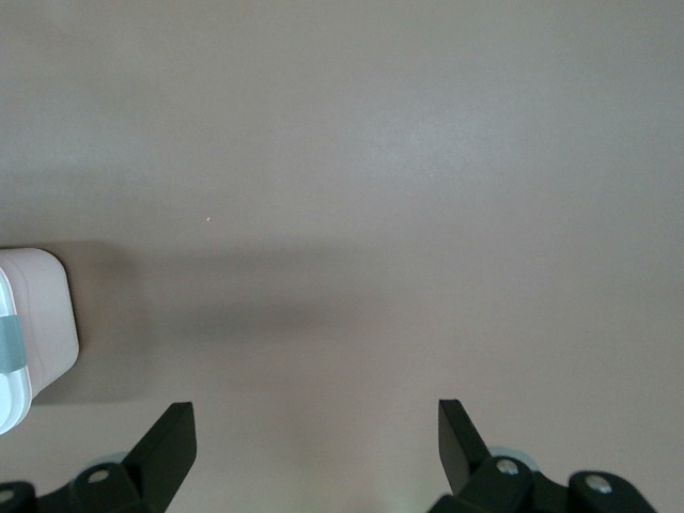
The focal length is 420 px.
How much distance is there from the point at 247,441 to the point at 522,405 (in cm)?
42.9

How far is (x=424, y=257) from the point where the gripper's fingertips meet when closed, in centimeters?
44.8

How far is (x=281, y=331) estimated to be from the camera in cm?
61.8

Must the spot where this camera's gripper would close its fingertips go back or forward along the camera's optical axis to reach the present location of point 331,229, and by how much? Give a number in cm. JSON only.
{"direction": "forward", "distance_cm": 42.4}

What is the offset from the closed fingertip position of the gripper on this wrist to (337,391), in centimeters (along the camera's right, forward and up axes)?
(0.0, 46.7, -14.4)

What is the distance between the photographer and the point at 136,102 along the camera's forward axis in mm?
570

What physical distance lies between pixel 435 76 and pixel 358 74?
102 millimetres

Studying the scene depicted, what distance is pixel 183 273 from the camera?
0.609m

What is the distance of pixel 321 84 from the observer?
55.5cm

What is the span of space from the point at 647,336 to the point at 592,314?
8.7 cm

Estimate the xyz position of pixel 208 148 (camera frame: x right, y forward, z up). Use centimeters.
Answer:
(-18.9, 57.6, 15.4)

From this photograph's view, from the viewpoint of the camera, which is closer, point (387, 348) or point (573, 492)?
point (573, 492)

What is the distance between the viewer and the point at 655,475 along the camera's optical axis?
24.85 inches

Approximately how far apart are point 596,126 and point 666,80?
100 millimetres

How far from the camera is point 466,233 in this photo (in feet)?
1.907

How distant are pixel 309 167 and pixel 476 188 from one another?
23.2 cm

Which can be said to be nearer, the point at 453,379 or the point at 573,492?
the point at 573,492

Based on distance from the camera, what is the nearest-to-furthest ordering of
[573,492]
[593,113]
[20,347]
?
1. [573,492]
2. [20,347]
3. [593,113]

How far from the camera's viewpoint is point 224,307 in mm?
615

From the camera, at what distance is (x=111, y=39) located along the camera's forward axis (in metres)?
0.556

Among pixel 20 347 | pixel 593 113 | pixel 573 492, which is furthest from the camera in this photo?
pixel 593 113

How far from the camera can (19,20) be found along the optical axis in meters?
0.558

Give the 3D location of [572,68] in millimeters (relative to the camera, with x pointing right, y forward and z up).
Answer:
(299, 538, 249)

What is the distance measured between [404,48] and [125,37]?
0.377m

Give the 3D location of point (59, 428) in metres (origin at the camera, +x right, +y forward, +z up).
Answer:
(-0.462, 0.663, -0.275)

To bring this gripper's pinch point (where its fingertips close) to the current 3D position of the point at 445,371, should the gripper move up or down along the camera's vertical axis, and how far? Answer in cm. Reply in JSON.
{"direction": "down", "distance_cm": 11.0}

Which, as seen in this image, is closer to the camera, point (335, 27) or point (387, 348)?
point (335, 27)
